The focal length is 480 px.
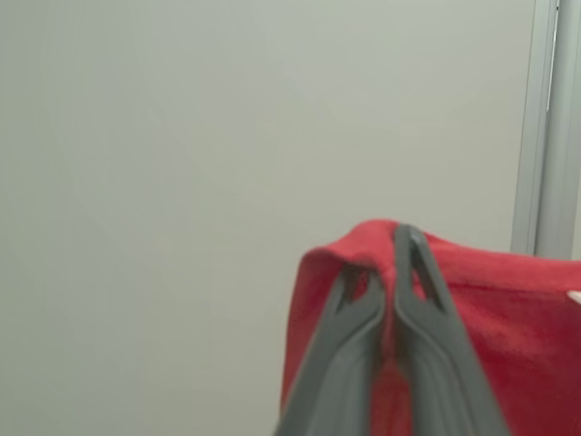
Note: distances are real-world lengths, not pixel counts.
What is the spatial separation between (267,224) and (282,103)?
0.12 m

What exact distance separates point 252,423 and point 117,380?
0.12 metres

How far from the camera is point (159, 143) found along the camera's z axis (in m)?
0.46

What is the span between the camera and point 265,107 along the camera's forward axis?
1.528 feet

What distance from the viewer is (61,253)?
0.45 metres

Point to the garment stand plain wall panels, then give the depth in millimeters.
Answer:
(71, 115), 452 millimeters

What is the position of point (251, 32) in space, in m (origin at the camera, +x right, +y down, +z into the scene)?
(-0.036, -0.178, 0.469)

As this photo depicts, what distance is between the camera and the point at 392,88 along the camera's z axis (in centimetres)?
47.1

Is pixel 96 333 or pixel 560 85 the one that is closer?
pixel 96 333

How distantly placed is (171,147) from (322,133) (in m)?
0.14

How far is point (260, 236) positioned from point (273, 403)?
5.95 inches

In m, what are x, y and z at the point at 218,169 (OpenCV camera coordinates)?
(-0.063, -0.044, 0.458)

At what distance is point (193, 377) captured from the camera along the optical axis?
443mm

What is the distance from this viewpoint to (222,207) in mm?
455

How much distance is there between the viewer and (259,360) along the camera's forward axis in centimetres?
44.5

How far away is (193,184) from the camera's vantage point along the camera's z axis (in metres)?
0.46

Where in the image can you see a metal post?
(542,67)
